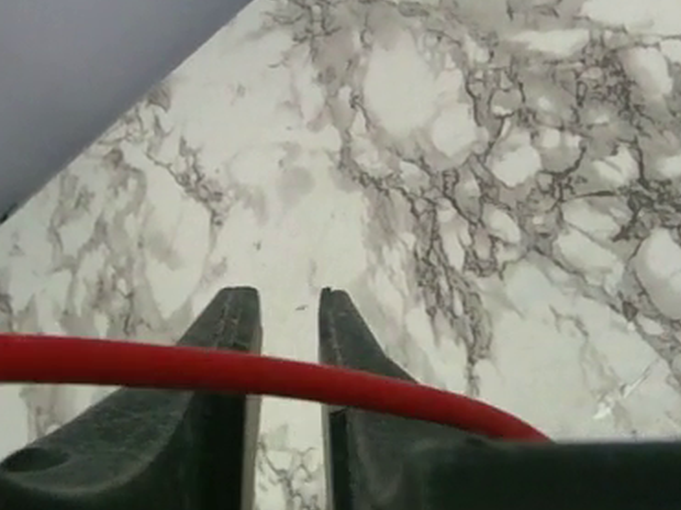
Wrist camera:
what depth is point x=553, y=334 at Roughly 0.300 meters.
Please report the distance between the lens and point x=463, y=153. Roughly 0.373 meters.
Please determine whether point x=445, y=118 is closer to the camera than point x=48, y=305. Yes.
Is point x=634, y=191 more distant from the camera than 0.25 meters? Yes.
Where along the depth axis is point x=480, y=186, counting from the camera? Roughly 0.357 meters.
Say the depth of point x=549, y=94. Roughly 0.363 meters.
